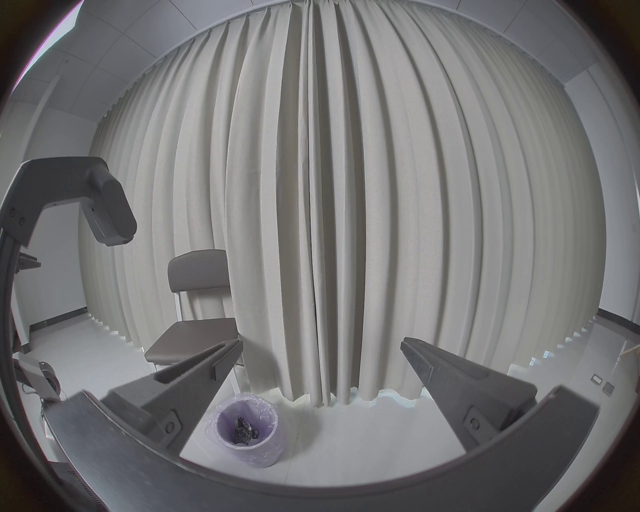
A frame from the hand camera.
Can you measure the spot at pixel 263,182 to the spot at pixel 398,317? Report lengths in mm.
Approximately 810 mm
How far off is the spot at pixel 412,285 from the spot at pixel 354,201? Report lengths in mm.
Approximately 405 mm
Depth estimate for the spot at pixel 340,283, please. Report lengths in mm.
Approximately 638 mm
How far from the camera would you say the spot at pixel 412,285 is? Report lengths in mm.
Approximately 641 mm
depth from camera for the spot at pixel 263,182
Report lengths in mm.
Approximately 692 mm
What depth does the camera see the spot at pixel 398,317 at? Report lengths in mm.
Approximately 669 mm
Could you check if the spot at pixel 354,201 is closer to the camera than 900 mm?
Yes
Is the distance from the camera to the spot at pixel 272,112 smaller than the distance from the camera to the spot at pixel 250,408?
No
